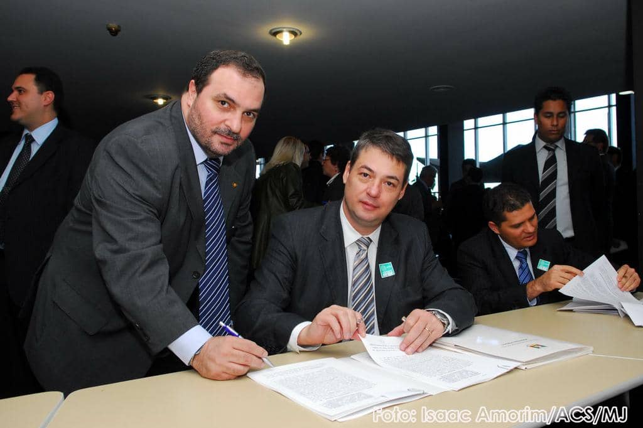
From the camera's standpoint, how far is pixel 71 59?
632cm

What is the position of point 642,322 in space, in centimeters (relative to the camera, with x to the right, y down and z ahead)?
(118, 40, 195)

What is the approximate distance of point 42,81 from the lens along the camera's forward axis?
9.80 ft

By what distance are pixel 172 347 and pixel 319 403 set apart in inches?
17.2

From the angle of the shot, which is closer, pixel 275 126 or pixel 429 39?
pixel 429 39

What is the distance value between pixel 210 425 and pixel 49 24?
5.28 meters

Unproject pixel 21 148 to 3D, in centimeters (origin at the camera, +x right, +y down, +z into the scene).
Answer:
(-171, -37, 301)

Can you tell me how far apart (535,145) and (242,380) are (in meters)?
2.77

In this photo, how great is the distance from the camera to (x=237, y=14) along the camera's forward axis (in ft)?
15.9

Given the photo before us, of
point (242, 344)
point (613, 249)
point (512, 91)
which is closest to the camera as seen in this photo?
point (242, 344)

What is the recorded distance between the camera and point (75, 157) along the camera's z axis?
2.88m

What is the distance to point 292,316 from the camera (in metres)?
1.69

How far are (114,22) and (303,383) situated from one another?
4825 millimetres

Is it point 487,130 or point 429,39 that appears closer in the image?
point 429,39

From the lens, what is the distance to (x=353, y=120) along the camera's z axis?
10.3 metres

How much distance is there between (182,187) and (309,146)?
4.38 meters

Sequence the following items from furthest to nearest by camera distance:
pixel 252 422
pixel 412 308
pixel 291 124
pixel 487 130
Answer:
pixel 487 130, pixel 291 124, pixel 412 308, pixel 252 422

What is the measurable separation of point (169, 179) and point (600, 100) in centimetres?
1096

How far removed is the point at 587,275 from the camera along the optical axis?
2.27 m

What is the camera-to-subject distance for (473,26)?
514 cm

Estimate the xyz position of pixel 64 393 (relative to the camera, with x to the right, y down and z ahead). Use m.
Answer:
(-0.77, 0.54, 1.59)

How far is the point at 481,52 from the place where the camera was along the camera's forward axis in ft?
19.7

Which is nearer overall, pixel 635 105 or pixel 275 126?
pixel 635 105
